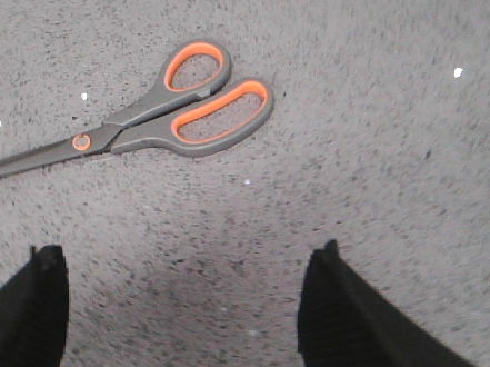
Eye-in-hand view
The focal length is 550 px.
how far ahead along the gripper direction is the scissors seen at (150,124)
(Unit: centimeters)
21.4

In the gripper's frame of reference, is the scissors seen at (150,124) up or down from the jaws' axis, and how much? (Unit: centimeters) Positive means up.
-4.1

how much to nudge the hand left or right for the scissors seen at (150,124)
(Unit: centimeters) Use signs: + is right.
-1.9

